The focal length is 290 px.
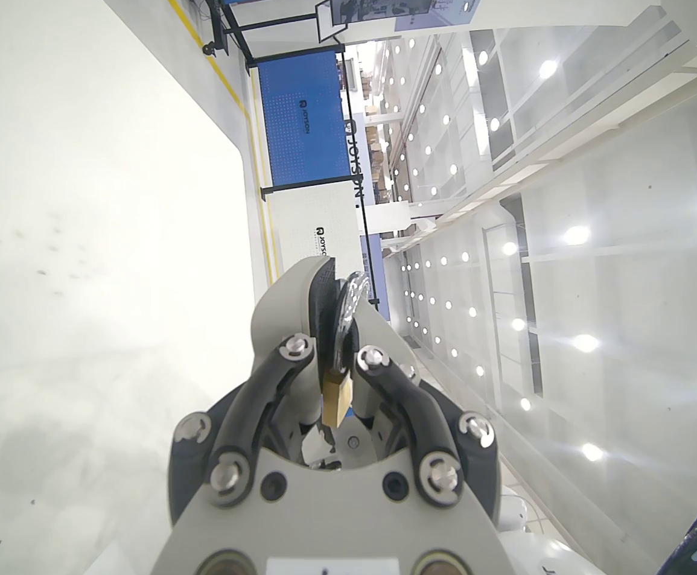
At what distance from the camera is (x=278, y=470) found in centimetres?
6.2

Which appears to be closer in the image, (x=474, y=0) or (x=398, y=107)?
(x=474, y=0)

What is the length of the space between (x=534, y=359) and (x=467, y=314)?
180.5cm

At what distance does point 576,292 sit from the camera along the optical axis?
4.140 meters

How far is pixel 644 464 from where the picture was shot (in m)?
3.313

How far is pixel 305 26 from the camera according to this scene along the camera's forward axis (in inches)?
109.72

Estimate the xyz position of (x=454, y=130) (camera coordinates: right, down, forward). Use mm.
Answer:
(2137, -3154, 5737)

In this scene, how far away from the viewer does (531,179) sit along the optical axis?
4677 millimetres

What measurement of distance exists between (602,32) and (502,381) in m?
5.553

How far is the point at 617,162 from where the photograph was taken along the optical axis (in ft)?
11.231

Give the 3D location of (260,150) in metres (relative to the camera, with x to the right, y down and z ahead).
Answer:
(-0.982, -1.538, 3.178)

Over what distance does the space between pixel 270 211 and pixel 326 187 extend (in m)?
0.677

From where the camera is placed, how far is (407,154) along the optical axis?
7445 millimetres

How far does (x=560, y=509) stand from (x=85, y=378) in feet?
21.387

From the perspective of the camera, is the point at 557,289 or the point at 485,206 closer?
the point at 557,289

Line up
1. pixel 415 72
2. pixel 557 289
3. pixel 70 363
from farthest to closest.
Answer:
pixel 415 72, pixel 557 289, pixel 70 363

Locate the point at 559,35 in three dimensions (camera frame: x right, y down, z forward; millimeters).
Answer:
(2810, -3347, 3538)

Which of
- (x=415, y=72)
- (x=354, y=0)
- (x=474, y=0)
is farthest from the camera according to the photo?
(x=415, y=72)

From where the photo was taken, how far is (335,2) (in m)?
2.084

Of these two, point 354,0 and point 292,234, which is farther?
point 292,234

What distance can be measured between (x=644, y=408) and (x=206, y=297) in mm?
5026

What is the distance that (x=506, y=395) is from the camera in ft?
18.428

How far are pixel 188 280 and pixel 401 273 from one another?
772.4 cm
